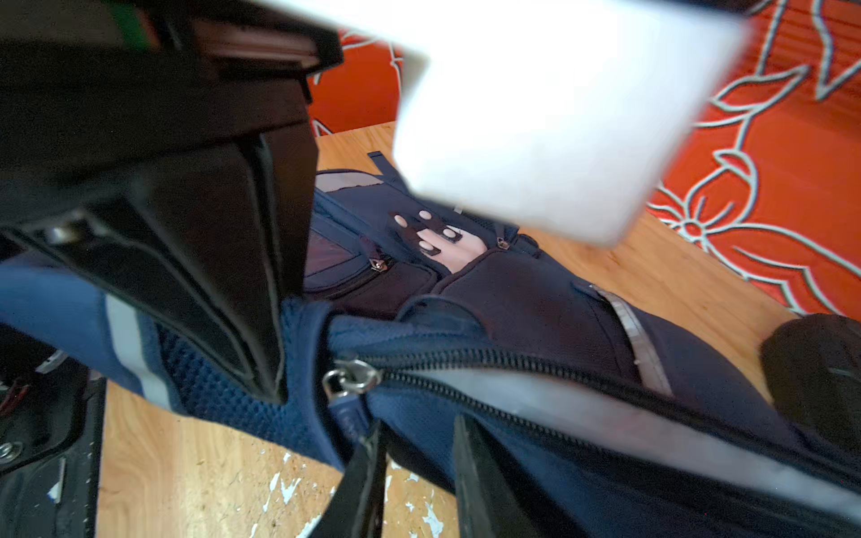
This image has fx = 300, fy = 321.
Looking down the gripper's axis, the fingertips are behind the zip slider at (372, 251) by 17cm.
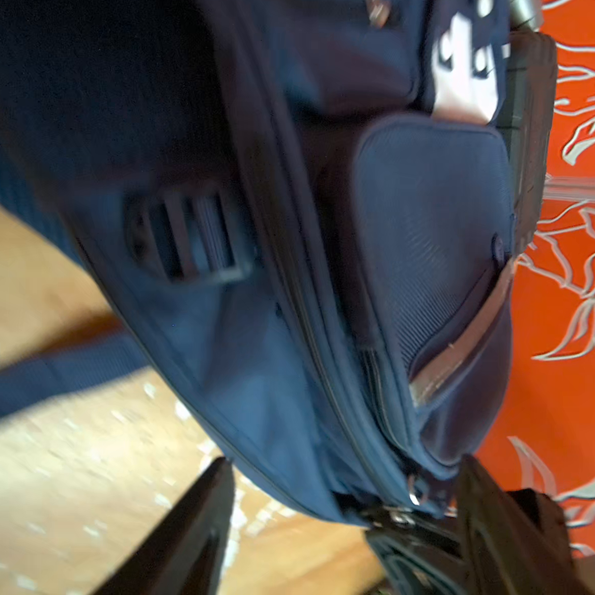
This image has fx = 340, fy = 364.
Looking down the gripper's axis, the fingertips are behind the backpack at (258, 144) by 5cm.
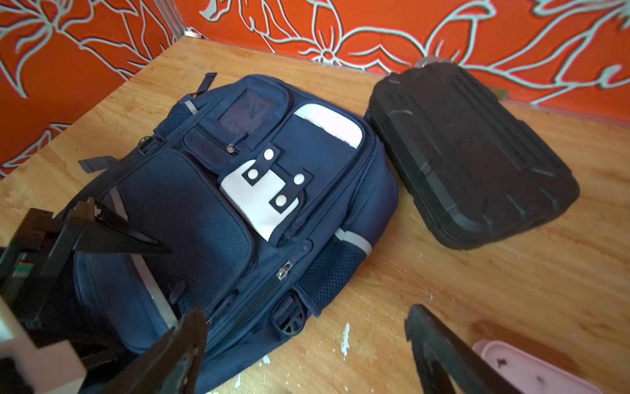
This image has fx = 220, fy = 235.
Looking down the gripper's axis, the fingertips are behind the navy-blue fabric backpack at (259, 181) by 20cm.
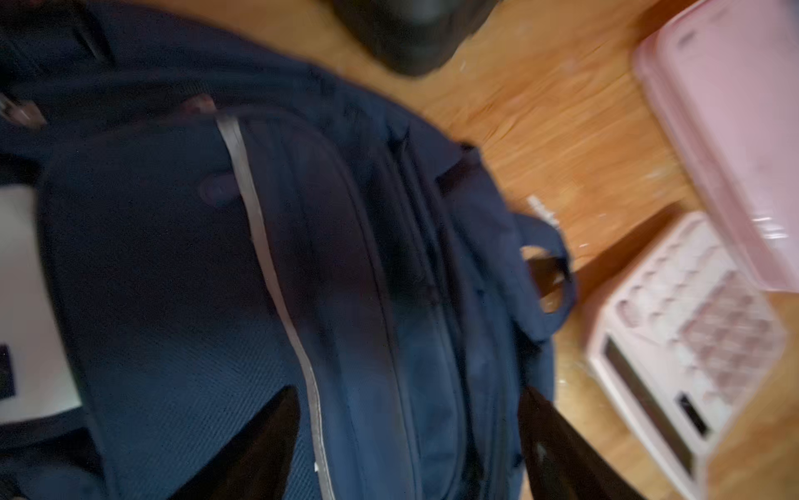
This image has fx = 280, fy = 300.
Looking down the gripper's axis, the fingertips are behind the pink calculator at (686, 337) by 8cm.
